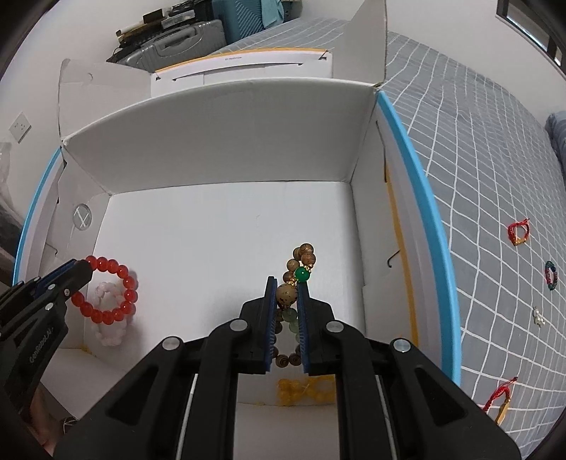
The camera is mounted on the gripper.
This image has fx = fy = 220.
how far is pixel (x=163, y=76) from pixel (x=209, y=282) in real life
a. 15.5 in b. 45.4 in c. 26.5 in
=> a
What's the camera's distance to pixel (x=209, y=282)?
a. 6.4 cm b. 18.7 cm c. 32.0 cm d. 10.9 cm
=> b
